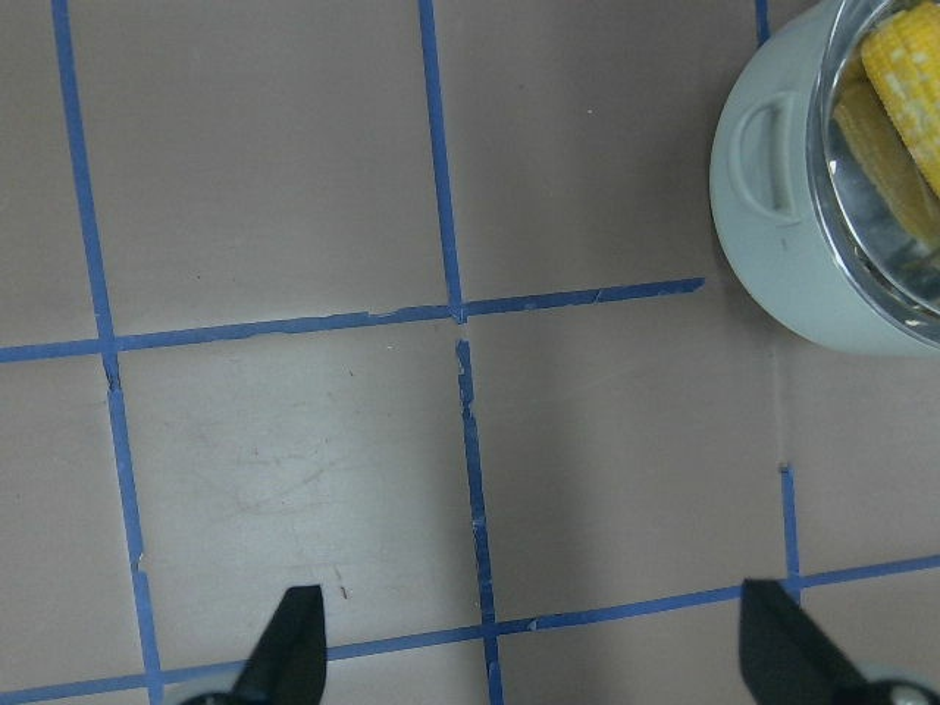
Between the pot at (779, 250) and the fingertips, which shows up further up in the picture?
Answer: the pot at (779, 250)
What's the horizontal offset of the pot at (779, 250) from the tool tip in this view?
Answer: 6.8 inches right
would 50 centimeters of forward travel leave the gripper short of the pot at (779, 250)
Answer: no
